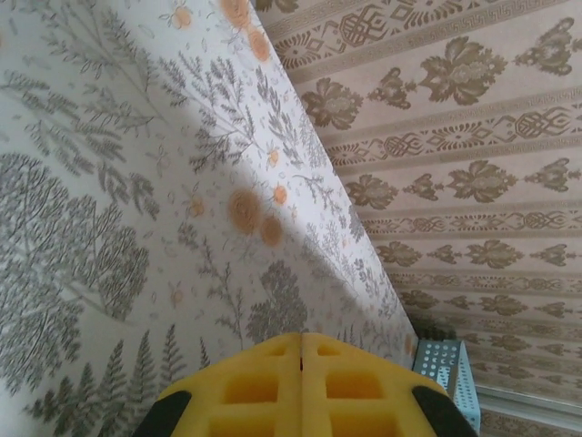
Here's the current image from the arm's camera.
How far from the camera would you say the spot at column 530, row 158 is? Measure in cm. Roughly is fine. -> 37
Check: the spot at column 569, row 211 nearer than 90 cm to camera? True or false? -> true
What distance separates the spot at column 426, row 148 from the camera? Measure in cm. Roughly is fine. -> 40
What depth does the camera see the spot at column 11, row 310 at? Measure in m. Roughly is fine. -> 0.17
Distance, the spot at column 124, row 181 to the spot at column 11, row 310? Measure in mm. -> 90
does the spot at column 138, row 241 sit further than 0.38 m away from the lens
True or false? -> false
